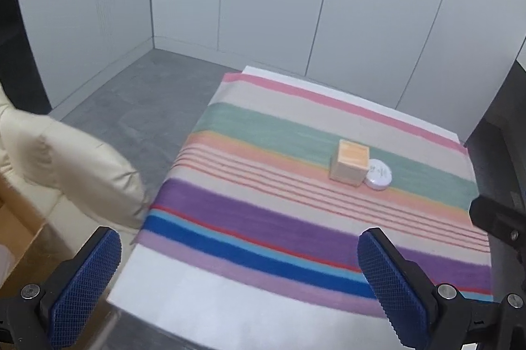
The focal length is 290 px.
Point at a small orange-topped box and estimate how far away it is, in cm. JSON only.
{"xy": [350, 161], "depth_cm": 39.8}
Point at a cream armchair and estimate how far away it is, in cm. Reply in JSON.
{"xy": [55, 160], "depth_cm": 36.2}
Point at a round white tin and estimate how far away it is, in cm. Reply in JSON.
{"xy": [379, 173], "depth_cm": 42.5}
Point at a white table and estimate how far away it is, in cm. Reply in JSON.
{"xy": [241, 314], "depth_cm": 28.7}
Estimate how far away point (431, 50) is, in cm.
94.5
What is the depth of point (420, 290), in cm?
6.4
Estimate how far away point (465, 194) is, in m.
0.424
